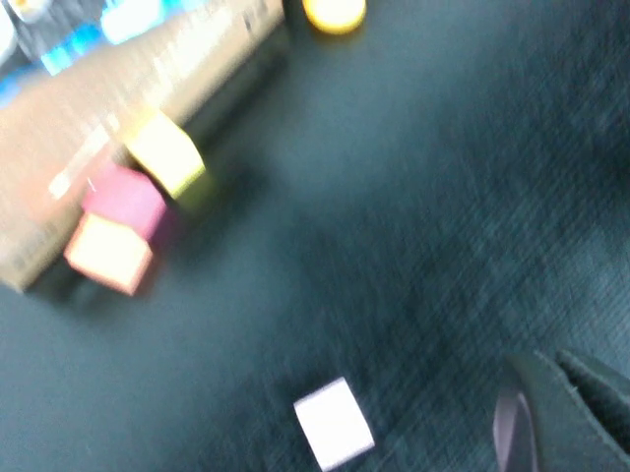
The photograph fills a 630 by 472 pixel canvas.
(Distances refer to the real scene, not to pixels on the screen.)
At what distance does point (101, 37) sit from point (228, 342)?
209mm

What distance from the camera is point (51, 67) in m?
0.33

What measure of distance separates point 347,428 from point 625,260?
221mm

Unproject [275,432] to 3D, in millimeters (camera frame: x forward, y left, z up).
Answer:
(390, 24, -123)

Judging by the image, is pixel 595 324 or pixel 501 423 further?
pixel 595 324

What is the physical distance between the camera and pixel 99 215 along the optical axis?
0.41m

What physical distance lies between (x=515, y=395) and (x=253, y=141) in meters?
0.39

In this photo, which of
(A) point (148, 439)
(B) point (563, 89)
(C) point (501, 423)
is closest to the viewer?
(C) point (501, 423)

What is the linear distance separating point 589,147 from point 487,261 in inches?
4.63

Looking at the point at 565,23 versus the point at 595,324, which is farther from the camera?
the point at 565,23

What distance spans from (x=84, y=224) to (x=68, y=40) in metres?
0.14

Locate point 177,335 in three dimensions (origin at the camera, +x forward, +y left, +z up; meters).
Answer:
(0.418, 0.094, -0.064)

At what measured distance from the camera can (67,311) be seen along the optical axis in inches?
16.94

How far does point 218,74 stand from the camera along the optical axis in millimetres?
473

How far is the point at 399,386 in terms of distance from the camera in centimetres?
39.3

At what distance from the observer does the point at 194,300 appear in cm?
42.5

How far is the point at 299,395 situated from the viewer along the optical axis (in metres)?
0.40

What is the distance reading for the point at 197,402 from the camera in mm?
401

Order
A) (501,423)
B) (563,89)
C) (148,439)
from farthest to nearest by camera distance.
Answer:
(563,89), (148,439), (501,423)

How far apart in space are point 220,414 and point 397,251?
6.53 inches

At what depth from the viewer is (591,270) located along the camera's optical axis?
1.341 feet

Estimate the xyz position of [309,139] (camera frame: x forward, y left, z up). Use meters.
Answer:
(0.462, 0.001, 0.082)
